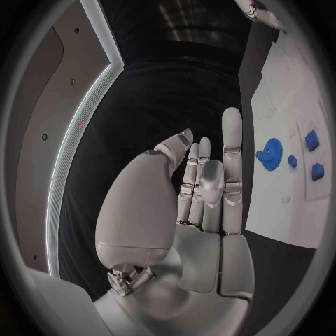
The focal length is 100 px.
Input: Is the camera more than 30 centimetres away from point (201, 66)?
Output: Yes
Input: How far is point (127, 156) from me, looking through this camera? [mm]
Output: 661 millimetres
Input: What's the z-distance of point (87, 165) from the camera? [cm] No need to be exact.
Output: 78 centimetres
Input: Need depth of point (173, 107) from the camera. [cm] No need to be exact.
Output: 64 centimetres
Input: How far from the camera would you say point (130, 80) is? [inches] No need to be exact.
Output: 35 inches
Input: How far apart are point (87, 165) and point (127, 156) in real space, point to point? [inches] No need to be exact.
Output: 22 inches
